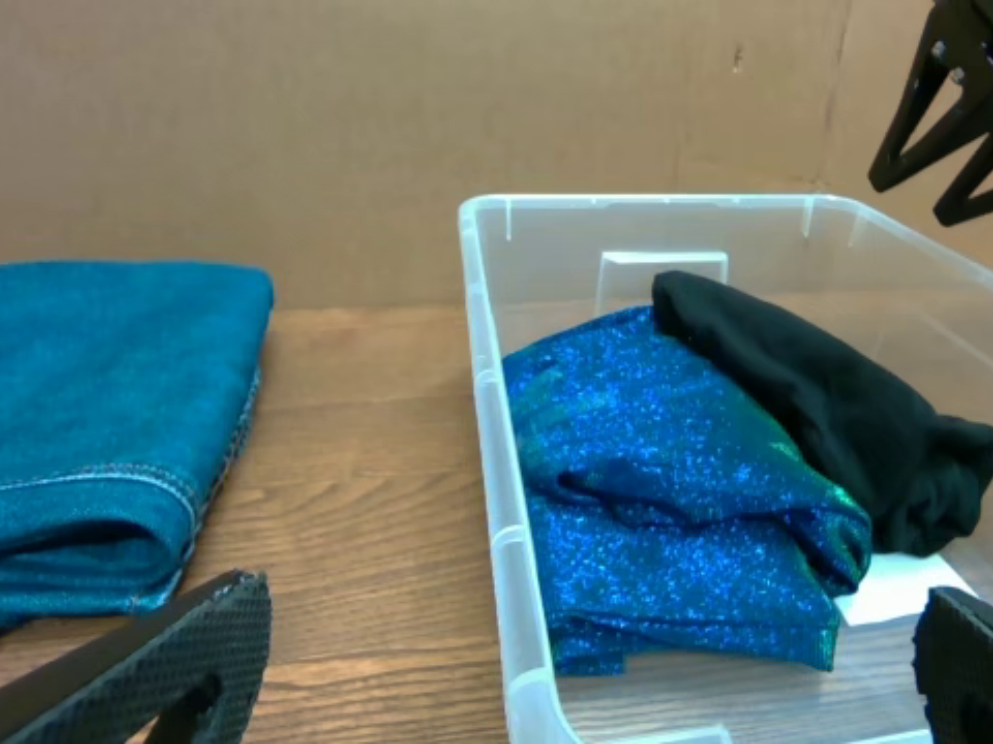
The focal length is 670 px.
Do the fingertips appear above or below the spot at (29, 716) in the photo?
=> above
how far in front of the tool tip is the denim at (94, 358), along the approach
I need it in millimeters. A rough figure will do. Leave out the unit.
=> 275
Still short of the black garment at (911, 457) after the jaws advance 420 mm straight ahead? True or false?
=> false
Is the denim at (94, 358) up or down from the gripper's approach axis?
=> down
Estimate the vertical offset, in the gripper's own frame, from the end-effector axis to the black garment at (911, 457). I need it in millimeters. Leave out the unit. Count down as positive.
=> 95
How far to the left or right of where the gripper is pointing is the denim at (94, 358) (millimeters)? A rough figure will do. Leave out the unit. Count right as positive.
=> -286
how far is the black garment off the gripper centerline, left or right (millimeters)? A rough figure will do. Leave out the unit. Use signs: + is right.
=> 145
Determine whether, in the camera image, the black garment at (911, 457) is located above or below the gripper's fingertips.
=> above
